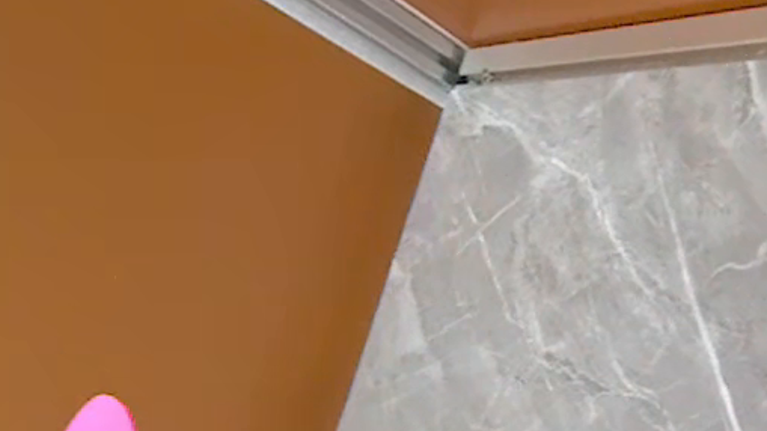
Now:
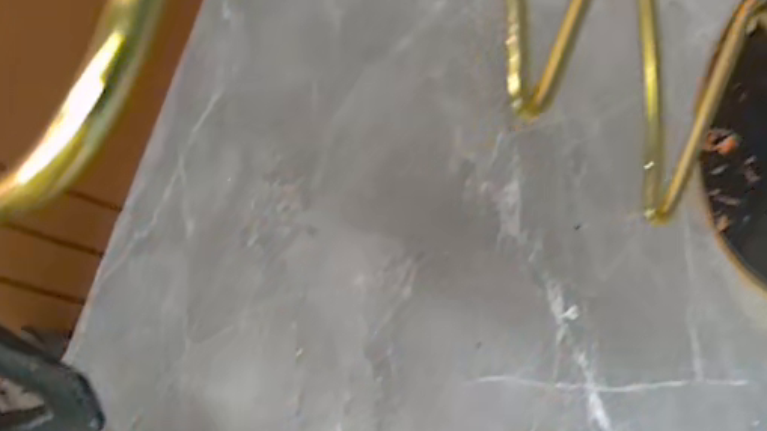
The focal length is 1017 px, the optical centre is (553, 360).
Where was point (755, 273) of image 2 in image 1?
out of view
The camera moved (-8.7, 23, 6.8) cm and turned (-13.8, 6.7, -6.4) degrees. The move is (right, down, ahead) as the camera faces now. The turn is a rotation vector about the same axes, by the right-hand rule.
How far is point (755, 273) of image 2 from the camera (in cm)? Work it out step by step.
Match in image 1: out of view, so can't triangulate
Depth by eye ~ 36.7 cm
